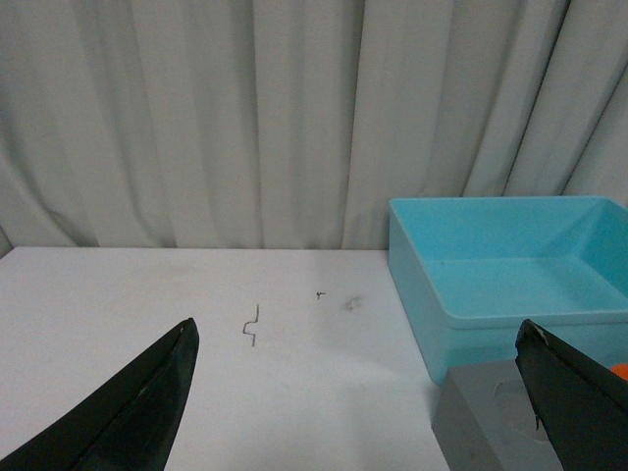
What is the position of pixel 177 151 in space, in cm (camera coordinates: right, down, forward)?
(-17.5, -11.5, 50.1)

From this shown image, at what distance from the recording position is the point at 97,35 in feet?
1.436

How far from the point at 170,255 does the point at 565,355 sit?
575 mm

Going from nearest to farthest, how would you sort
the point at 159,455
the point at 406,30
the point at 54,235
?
the point at 159,455
the point at 406,30
the point at 54,235

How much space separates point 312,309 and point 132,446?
42.4 centimetres

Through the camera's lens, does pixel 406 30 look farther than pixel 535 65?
No

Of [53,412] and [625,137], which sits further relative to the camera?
[625,137]

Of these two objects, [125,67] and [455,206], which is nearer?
[125,67]

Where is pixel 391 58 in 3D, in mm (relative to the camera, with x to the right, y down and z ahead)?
(87, -205, 436)

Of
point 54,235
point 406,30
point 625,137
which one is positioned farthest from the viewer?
point 54,235

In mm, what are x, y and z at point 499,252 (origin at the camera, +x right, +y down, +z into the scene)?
(278, 17, 583)

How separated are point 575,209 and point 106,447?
0.642m

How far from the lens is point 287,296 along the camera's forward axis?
51.4cm

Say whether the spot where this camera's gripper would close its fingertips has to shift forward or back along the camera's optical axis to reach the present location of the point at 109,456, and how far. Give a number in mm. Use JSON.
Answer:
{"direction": "back", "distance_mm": 37}

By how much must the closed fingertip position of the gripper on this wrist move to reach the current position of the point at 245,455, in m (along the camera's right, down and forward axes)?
(-0.067, 0.163, 0.233)

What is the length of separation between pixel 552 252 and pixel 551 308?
12.8 cm

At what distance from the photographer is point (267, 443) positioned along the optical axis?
344 millimetres

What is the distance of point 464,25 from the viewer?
44.2cm

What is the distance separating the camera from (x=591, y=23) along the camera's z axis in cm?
42.6

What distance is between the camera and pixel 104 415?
67mm

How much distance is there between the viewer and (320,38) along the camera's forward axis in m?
0.431

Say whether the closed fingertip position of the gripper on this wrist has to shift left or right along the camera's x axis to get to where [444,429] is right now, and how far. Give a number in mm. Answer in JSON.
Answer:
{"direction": "right", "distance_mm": 102}

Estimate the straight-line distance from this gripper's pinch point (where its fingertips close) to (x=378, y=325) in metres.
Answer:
0.382

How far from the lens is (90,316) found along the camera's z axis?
1.570ft

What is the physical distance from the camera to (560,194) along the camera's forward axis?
0.568 metres

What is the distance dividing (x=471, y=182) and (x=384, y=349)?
264 millimetres

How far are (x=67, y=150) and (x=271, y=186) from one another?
0.267m
